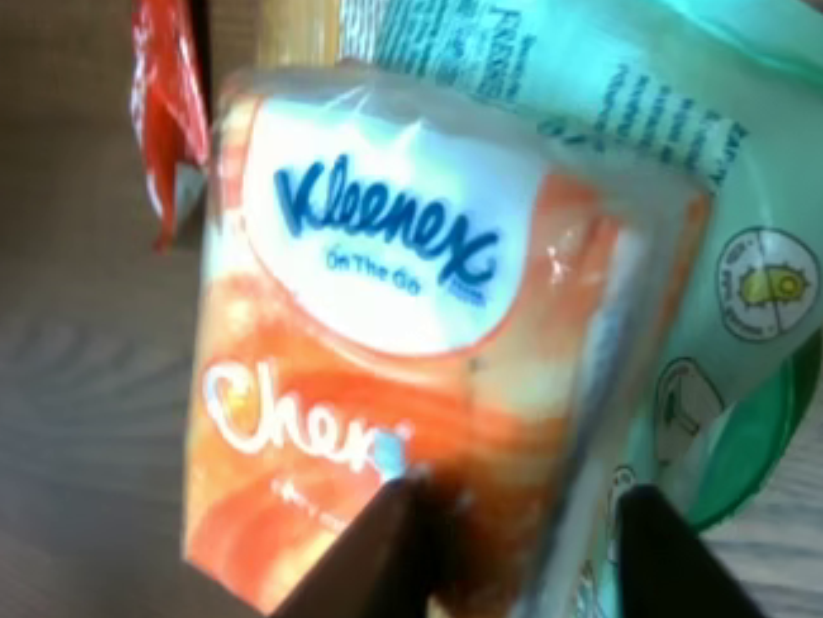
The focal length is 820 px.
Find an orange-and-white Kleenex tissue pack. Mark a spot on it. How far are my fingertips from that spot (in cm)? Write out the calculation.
Where the fingertips would meet: at (527, 523), depth ≈ 9.5 cm
Orange-and-white Kleenex tissue pack: at (449, 259), depth ≈ 8.2 cm
Forward = object depth − fingertip depth = 8.2 − 9.5 = -1.3 cm
Right of the fingertips ≈ -0.8 cm
Down from the fingertips ≈ -3.1 cm
Total distance = √(forward² + right² + down²) = √((-1.3)² + (-0.8)² + (-3.1)²) = 3.5 cm
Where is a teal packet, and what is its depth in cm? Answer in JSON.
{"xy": [634, 44], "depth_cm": 9.6}
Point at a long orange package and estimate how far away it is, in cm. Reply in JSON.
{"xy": [168, 89], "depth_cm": 27.5}
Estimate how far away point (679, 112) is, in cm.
9.3
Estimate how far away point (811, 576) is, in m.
0.212
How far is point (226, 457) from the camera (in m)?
0.100
